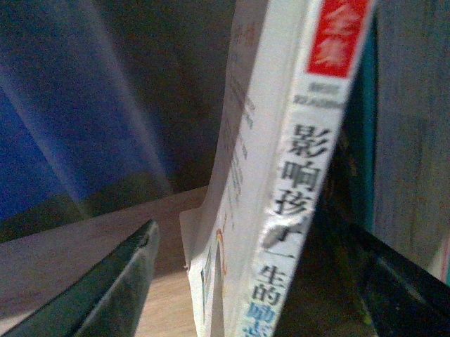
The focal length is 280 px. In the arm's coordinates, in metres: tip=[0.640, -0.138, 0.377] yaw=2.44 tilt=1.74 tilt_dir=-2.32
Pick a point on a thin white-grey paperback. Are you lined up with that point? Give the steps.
Thin white-grey paperback: at (281, 140)
Where the gripper would land if lowered vertically: below the image
Gap right in the image ≈ 0.012 m
Gap up in the image ≈ -0.033 m (measured parallel to the ground, though from here the point appears above the landing spot)
Image right, in the arm's axes = (cos(yaw), sin(yaw)) = (cos(2.44), sin(2.44)) = (-0.764, 0.645)
Image up, in the arm's axes = (-sin(yaw), cos(yaw)) = (-0.645, -0.764)
Move = gap right · image right + gap up · image up = 0.012 · (-0.764, 0.645) + (-0.033) · (-0.645, -0.764) = (0.012, 0.033) m
Goal = tip + move = (0.640, -0.138) + (0.012, 0.033) = (0.652, -0.105) m
Length of the move = √(0.012² + 0.033²) = 0.035 m
Lined up (within 0.02 m)? 0.035 ≥ 0.02, so no
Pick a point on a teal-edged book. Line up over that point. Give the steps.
Teal-edged book: at (367, 105)
Where the gripper would land if lowered vertically: below the image
Gap right in the image ≈ 0.047 m
Gap up in the image ≈ 0.003 m
Image right, in the arm's axes = (cos(yaw), sin(yaw)) = (cos(2.44), sin(2.44)) = (-0.764, 0.645)
Image up, in the arm's axes = (-sin(yaw), cos(yaw)) = (-0.645, -0.764)
Move = gap right · image right + gap up · image up = 0.047 · (-0.764, 0.645) + 0.003 · (-0.645, -0.764) = (-0.038, 0.028) m
Goal = tip + move = (0.640, -0.138) + (-0.038, 0.028) = (0.602, -0.110) m
Length of the move = √((-0.038)² + 0.028²) = 0.047 m
Lined up before the move (within 0.02 m)? 0.047 ≥ 0.02, so no
